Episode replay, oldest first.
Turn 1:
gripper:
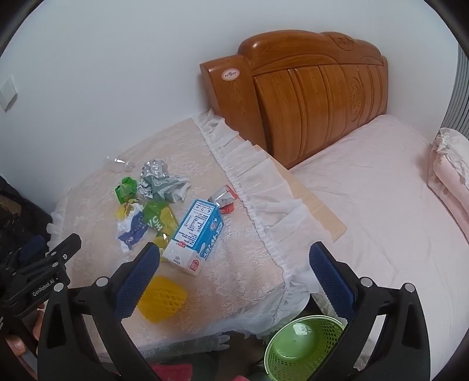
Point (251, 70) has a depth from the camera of 47.7 cm.
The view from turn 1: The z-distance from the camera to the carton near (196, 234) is 24.2 cm.
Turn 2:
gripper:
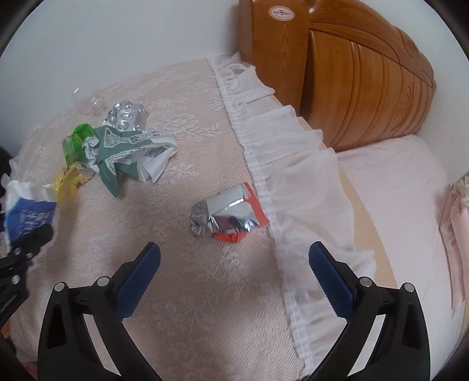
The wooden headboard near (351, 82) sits 34.7 cm from the camera.
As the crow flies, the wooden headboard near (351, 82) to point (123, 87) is 57.9 cm.
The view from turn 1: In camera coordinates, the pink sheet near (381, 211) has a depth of 57.2 cm.
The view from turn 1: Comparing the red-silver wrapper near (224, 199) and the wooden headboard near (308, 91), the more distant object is the wooden headboard.
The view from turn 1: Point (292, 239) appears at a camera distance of 27.0 cm.
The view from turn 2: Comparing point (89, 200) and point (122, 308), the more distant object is point (89, 200).
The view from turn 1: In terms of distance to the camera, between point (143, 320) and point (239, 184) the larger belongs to point (239, 184).
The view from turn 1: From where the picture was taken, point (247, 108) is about 54.3 cm away.
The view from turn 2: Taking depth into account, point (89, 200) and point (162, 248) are 12.4 cm apart.
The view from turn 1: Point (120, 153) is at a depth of 54.3 cm.
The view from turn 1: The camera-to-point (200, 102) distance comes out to 57.8 cm.
